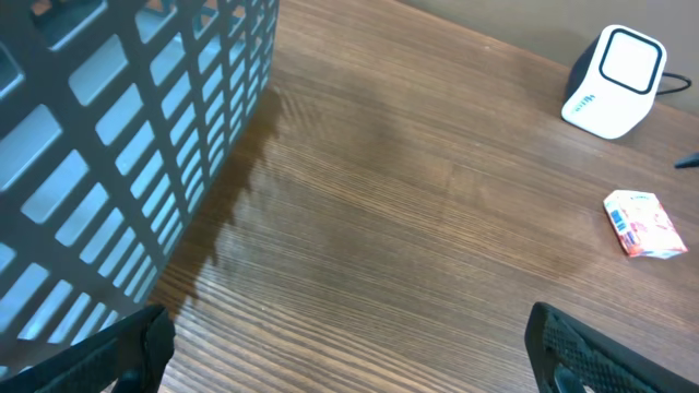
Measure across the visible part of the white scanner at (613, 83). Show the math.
Actual span ≈ 14.0 cm
Edge pixels: (590, 131), (639, 33)
Span in the image = √((639 - 590)² + (131 - 33)²) = 110 px
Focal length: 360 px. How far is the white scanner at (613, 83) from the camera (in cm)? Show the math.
Depth = focal length × actual span / span in the image = 360 × 14.0 / 110 = 45.8 cm
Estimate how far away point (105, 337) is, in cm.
7.3
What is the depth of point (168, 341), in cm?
9.6
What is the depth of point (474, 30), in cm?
57.4
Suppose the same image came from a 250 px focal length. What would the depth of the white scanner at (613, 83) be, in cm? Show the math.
Depth = focal length × actual span / span in the image = 250 × 14.0 / 110 = 31.8 cm
